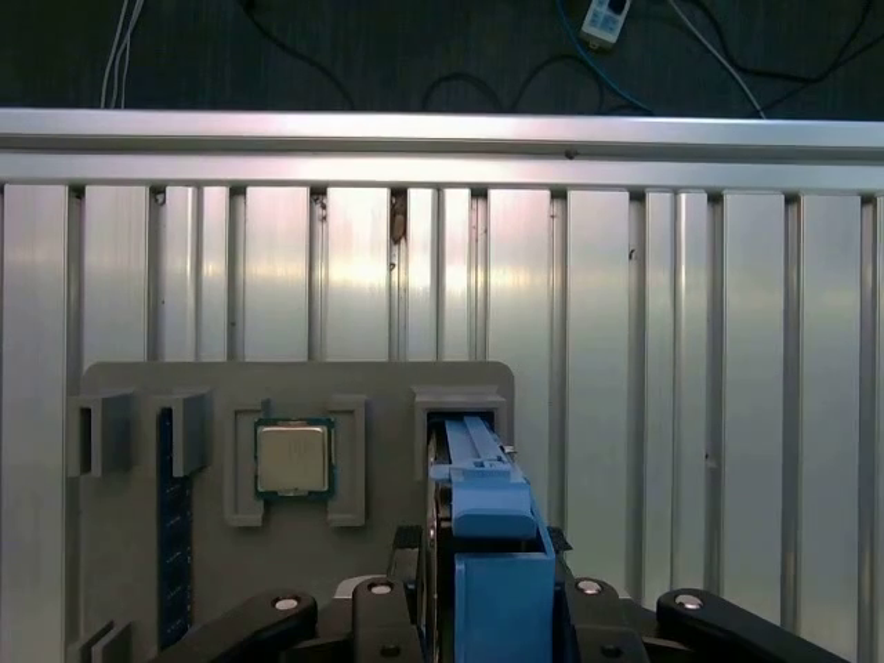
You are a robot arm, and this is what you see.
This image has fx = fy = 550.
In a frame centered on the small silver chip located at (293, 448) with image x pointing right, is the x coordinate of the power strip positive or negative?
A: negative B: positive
B

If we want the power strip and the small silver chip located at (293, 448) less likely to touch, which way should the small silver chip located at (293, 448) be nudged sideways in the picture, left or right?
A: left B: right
A

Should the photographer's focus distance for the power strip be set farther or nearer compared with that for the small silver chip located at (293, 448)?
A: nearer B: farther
B

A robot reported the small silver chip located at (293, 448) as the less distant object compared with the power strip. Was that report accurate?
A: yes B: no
A

